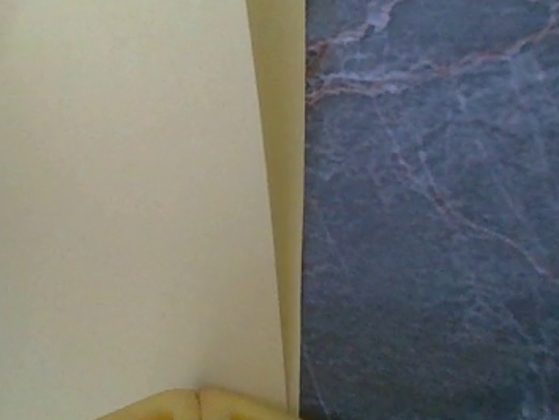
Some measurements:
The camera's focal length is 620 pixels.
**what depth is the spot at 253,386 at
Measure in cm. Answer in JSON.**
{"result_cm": 6.7}

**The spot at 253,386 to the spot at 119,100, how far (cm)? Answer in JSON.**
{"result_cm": 3.6}

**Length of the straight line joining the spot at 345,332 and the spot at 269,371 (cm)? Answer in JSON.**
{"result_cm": 1.0}

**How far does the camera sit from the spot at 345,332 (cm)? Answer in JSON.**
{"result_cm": 6.2}

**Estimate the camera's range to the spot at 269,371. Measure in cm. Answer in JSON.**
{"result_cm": 6.6}

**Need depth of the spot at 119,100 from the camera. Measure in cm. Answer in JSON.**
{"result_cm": 7.2}

